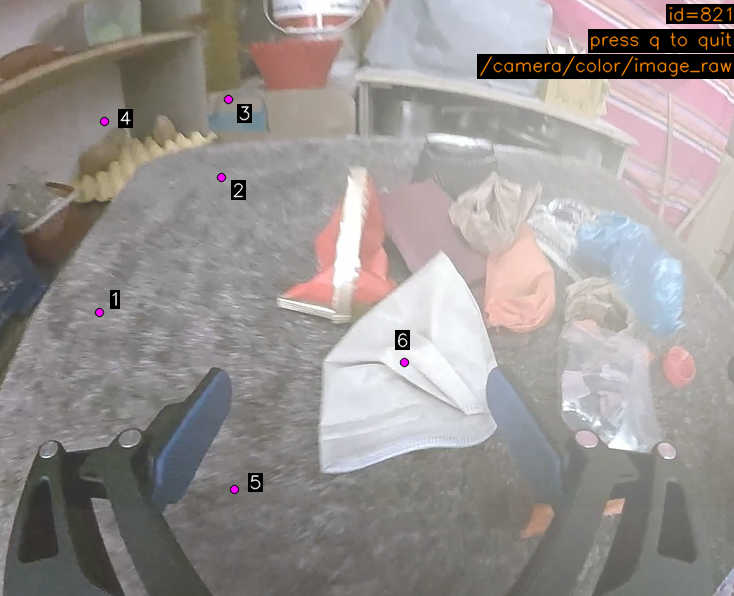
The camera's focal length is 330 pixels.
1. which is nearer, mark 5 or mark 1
mark 5
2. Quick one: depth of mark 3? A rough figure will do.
60 cm
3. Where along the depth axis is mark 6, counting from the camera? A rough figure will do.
14 cm
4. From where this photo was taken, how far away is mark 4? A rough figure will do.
52 cm
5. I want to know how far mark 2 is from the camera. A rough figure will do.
31 cm
